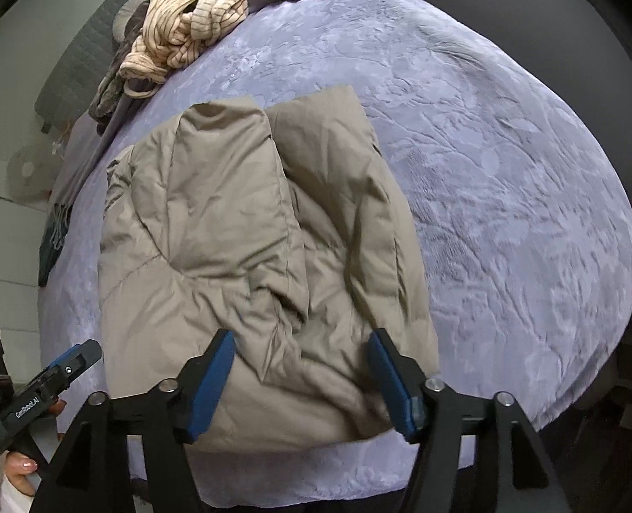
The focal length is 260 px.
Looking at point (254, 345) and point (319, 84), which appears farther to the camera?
point (319, 84)

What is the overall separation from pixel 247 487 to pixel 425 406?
0.828 ft

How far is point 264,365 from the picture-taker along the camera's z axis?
0.119m

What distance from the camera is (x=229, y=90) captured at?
14.74 inches

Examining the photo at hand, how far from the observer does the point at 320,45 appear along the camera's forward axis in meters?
0.309

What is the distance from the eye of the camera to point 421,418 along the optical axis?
0.205ft

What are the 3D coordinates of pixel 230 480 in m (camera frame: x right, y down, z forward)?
(-0.090, 0.241, 0.196)

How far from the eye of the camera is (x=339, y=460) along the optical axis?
171 mm

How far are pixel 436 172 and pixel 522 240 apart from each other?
0.096 meters

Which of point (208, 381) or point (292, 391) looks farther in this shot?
point (292, 391)

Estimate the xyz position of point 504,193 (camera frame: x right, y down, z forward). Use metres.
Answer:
(0.161, -0.056, 0.179)

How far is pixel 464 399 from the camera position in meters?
0.066

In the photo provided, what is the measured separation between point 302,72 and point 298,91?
4.1cm

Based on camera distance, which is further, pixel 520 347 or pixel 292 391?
pixel 520 347

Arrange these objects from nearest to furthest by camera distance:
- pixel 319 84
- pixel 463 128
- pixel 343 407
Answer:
pixel 343 407, pixel 463 128, pixel 319 84

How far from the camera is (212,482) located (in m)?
0.202

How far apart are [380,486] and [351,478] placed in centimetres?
2.7

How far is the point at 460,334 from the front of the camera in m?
0.169

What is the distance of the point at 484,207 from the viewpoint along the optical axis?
0.184 metres

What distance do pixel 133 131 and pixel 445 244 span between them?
0.763m

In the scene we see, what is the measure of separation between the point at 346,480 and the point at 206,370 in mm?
184

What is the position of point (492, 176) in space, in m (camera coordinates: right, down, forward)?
(0.155, -0.071, 0.187)

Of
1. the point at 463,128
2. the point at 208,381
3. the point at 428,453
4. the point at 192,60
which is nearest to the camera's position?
the point at 428,453
